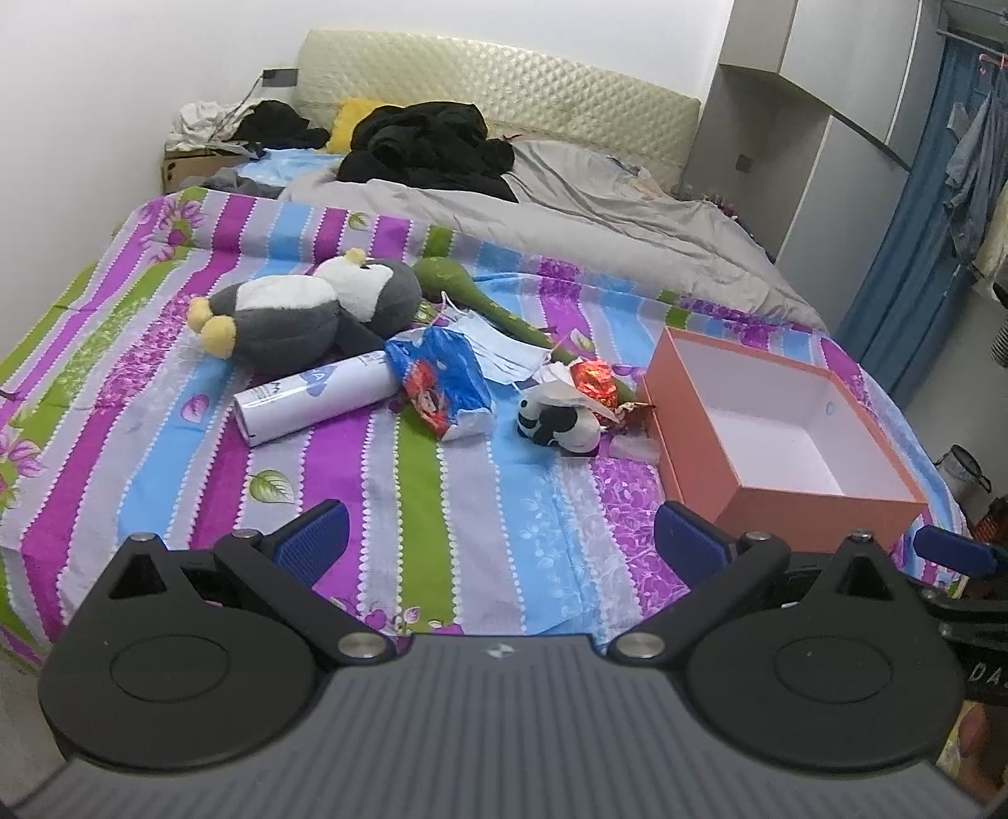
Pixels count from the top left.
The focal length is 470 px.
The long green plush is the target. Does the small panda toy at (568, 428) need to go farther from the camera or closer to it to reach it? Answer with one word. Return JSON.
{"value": "farther"}
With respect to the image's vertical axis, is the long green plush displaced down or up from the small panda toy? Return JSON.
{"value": "up"}
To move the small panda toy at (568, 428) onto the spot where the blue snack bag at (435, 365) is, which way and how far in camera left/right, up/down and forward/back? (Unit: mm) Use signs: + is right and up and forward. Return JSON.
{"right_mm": -153, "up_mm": 72, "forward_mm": 42}
